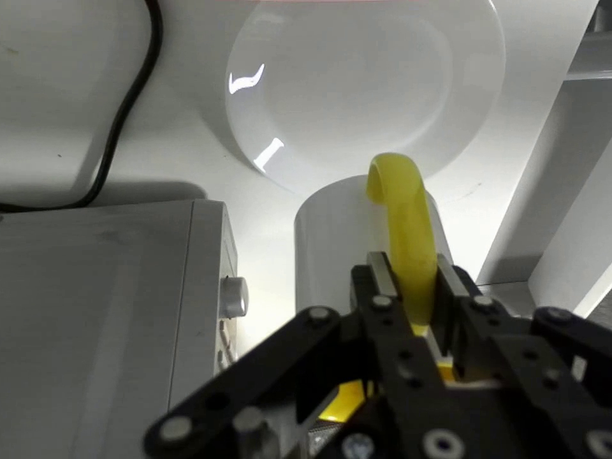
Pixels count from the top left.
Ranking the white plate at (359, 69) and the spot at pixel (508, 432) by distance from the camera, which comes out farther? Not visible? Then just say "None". white plate at (359, 69)
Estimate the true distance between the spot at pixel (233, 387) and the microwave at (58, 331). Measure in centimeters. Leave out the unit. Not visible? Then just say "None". 24.1
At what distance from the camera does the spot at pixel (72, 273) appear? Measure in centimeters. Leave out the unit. 32.2
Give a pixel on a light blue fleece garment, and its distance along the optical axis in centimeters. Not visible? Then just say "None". None
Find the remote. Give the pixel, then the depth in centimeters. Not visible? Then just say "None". None
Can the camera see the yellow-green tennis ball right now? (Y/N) N.
